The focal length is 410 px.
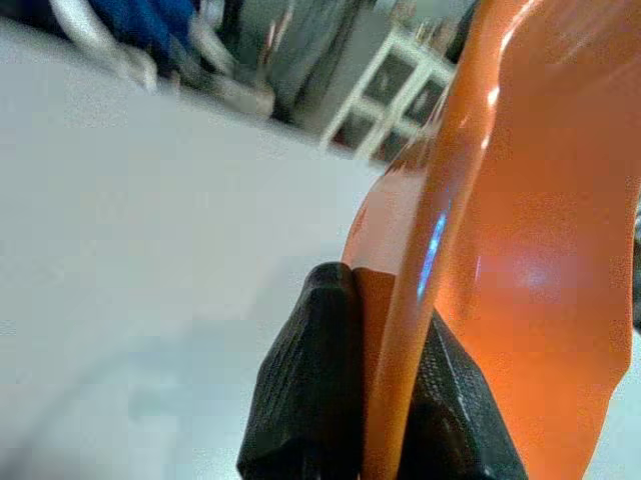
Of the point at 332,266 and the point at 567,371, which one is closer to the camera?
the point at 332,266

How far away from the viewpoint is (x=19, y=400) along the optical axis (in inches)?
7.69

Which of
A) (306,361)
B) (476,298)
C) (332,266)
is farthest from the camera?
(476,298)

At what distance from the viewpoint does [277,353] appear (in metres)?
0.071

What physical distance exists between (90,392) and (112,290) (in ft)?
0.227

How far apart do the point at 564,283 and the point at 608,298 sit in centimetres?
2.2

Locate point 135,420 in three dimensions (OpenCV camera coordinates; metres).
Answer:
(-0.101, 0.097, 0.217)

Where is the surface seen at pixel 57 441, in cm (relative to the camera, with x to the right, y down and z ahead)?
(-12.7, 9.7, 19.3)

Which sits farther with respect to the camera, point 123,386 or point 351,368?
point 123,386

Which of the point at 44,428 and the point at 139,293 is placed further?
the point at 139,293

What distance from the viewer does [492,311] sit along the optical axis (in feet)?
0.567

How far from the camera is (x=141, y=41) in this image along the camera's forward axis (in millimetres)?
552

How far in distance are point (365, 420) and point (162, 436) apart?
7.92 inches

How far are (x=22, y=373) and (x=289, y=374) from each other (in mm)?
209

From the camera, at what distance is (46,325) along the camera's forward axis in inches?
8.86

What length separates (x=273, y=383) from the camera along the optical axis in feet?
0.214

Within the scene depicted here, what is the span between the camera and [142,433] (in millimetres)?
214

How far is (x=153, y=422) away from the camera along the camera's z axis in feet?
0.726

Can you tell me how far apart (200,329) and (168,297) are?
32mm

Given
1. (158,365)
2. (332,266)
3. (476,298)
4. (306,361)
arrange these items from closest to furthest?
(306,361) → (332,266) → (476,298) → (158,365)

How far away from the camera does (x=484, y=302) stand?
173 mm

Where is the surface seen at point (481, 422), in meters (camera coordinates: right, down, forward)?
(0.023, 0.027, 0.059)
